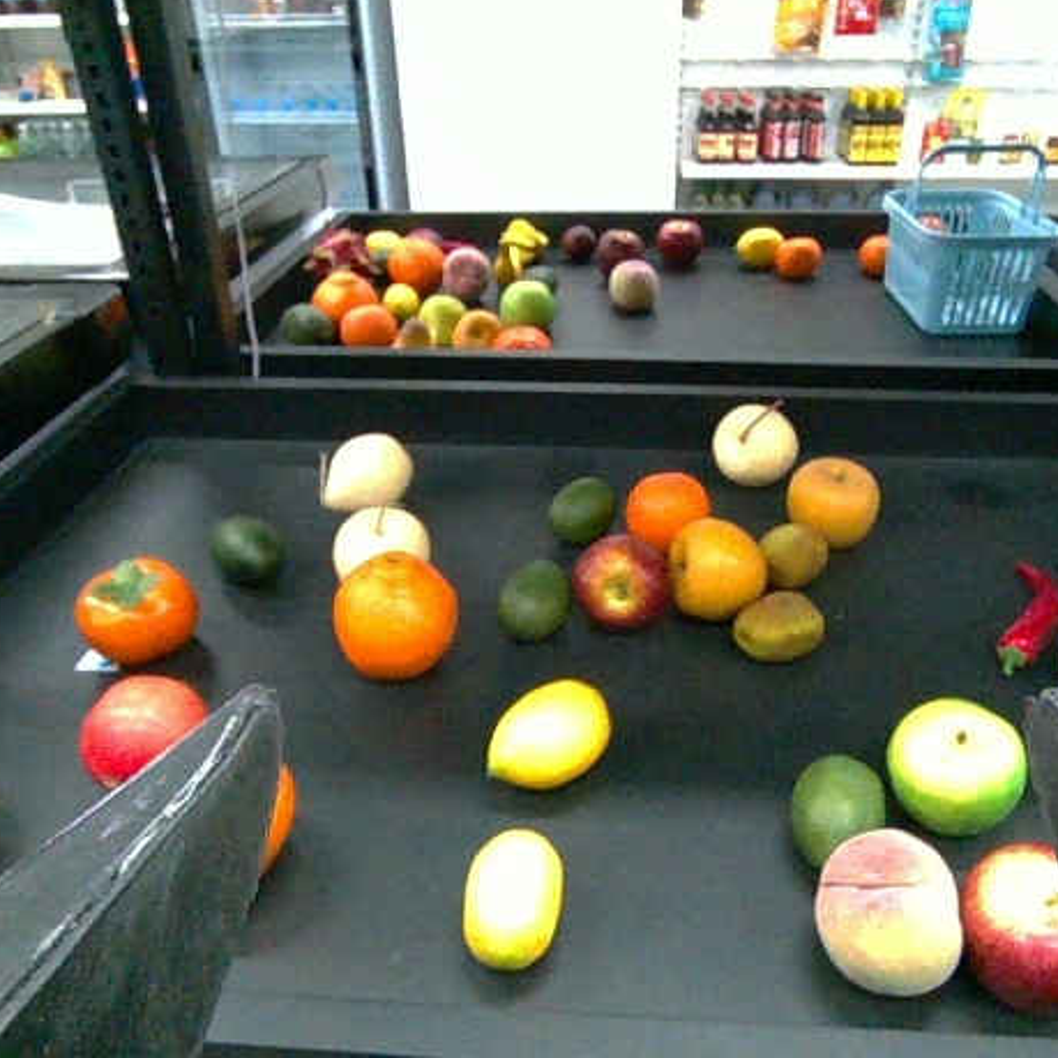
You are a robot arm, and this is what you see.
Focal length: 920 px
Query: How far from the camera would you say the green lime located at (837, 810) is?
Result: Approximately 55.8 cm.
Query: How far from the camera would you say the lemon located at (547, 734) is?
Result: Approximately 60.8 cm.
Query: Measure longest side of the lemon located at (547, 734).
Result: Approximately 9.1 cm.
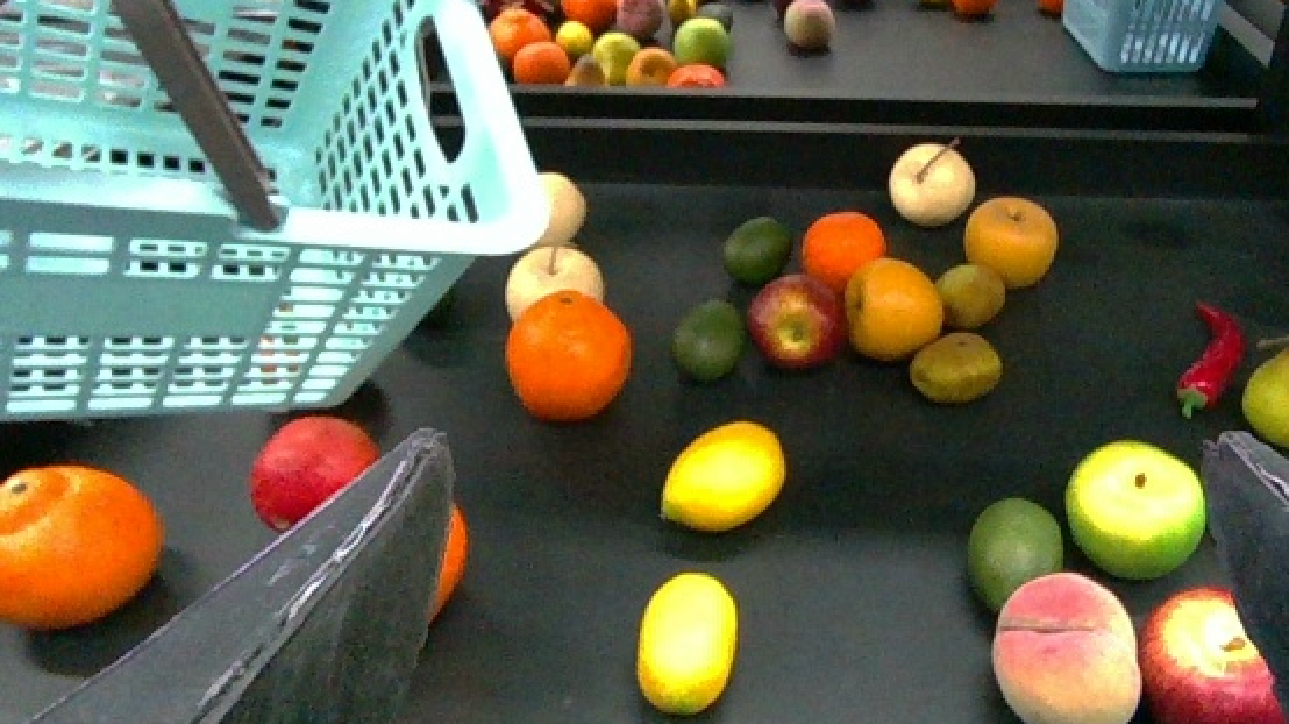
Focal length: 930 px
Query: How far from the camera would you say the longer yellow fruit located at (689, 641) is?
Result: Approximately 50.5 cm.
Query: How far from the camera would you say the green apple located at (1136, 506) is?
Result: Approximately 56.9 cm.
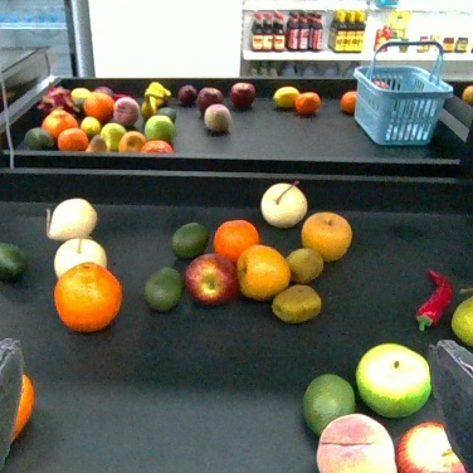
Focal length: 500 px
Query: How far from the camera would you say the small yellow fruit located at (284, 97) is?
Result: Approximately 166.9 cm.
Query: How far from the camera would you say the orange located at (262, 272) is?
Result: Approximately 75.6 cm.
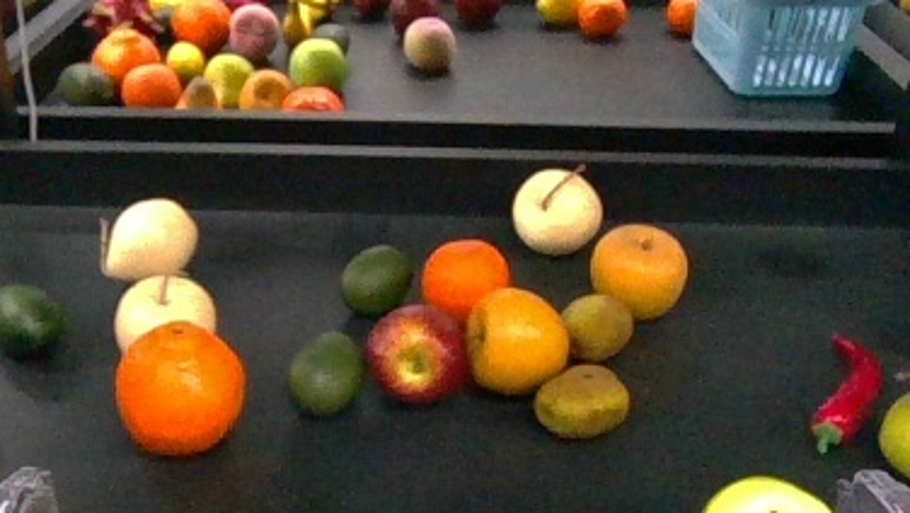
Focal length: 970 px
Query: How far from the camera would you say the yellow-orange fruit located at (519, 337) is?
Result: Approximately 75.6 cm.
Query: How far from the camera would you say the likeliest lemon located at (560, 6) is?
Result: Approximately 166.7 cm.
